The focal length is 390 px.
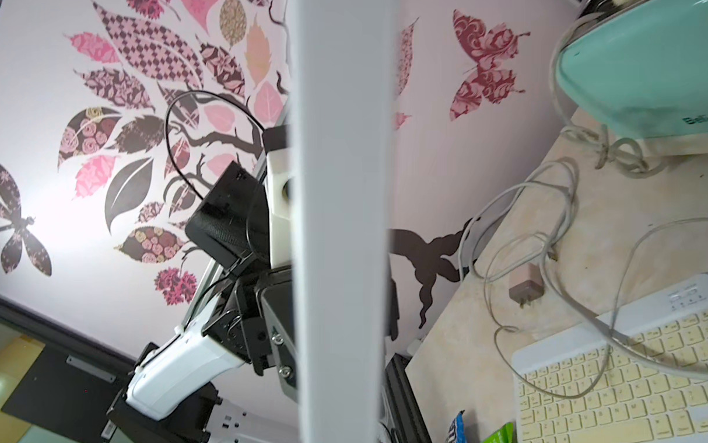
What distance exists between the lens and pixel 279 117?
2.254 feet

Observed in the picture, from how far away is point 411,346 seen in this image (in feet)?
2.824

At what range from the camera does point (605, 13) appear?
0.420 m

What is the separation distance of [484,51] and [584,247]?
37.8cm

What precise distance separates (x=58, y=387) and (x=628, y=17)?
113.3 cm

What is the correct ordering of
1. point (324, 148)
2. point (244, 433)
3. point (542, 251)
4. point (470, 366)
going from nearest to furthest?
point (324, 148)
point (244, 433)
point (542, 251)
point (470, 366)

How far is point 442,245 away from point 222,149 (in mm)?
476

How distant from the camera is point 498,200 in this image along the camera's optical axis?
2.639 feet

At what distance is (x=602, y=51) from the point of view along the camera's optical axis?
420 mm

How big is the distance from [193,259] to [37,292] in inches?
12.40

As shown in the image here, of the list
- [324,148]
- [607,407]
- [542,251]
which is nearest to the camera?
[324,148]

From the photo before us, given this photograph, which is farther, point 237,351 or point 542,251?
point 542,251

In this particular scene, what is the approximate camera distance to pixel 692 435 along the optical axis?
353 millimetres

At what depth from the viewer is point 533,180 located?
737 mm

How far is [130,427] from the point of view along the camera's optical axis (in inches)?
17.44

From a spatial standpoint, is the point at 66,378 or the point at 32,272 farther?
the point at 66,378

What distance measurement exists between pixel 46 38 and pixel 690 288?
3.093 feet

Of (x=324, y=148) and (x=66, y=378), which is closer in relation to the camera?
(x=324, y=148)

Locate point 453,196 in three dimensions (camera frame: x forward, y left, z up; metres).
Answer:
(0.807, -0.197, 0.047)

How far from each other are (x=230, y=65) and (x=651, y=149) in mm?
633

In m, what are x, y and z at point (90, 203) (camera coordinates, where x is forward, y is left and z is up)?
(0.712, 0.499, 0.032)

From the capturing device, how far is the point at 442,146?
2.555ft

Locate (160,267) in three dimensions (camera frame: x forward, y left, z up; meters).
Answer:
(0.762, 0.390, -0.086)
